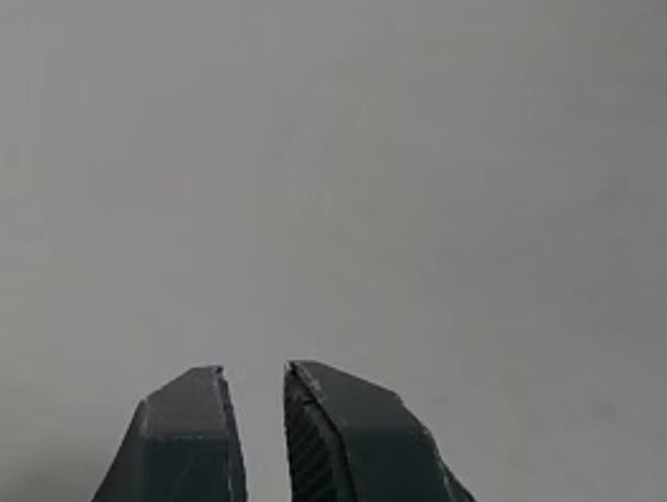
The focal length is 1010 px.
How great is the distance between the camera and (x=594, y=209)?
0.209 metres

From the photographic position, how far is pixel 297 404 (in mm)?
89

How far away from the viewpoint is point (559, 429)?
0.506 feet

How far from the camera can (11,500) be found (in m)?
0.116

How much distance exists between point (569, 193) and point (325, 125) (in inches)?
1.99

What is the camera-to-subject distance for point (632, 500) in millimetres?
148

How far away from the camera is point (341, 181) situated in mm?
195

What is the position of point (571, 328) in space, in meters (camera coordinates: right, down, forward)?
(0.039, 0.013, 0.175)

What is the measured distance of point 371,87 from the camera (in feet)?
0.751

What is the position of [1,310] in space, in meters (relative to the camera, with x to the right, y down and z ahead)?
(-0.050, 0.009, 0.145)

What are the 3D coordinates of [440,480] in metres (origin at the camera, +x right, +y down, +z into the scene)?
(0.008, 0.017, 0.075)

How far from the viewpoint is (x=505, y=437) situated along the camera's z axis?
149 millimetres

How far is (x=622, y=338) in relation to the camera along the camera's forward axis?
17.7 cm

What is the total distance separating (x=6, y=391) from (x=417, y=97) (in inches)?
5.06
